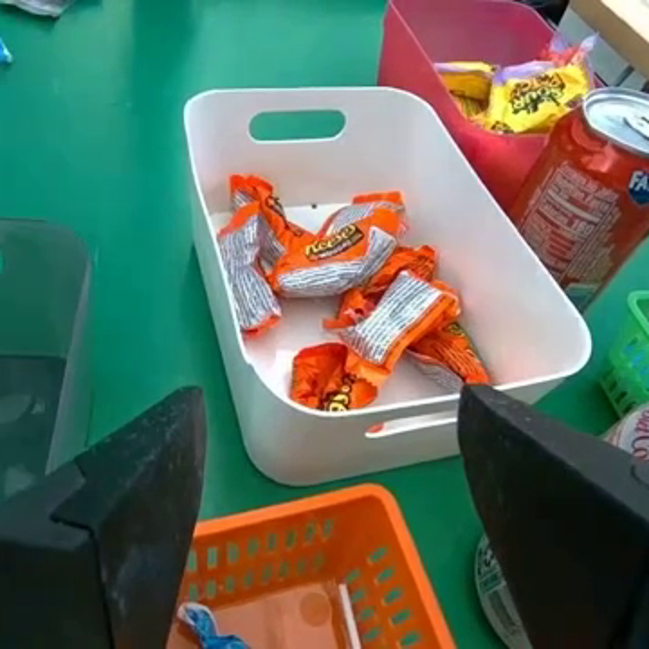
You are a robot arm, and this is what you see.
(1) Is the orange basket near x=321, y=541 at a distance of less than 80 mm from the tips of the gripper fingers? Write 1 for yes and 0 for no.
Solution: 0
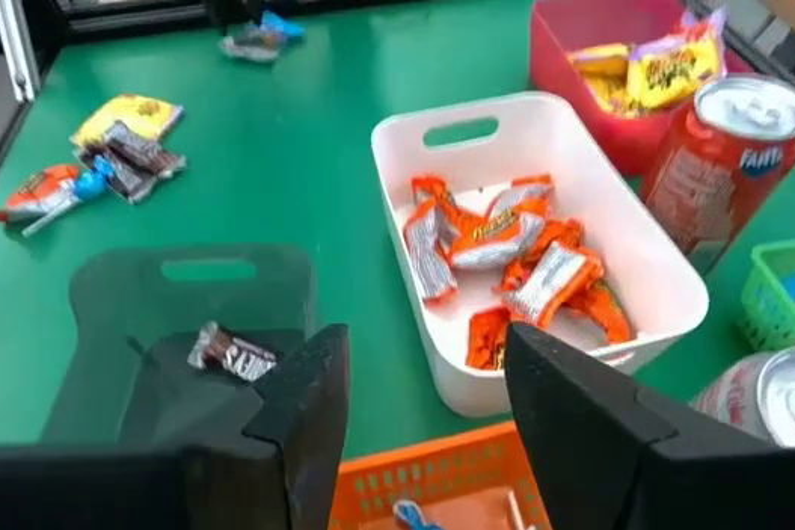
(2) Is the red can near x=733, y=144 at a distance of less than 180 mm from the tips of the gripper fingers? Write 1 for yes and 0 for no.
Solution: 0
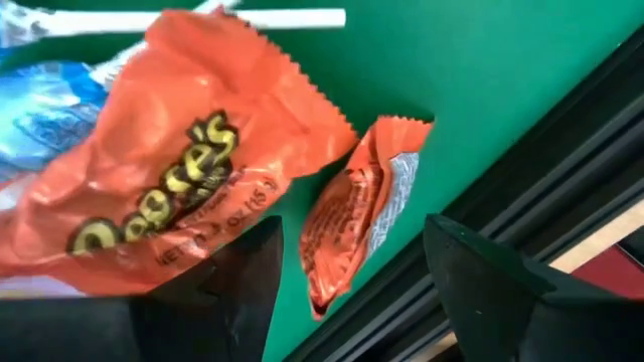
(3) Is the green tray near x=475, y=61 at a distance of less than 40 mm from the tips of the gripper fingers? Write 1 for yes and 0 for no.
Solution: 0
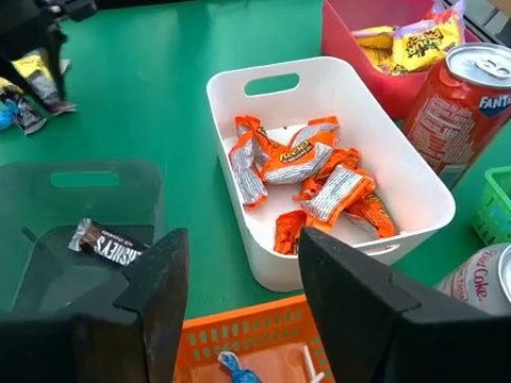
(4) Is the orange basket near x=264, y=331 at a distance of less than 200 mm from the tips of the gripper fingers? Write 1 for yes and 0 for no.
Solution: 1
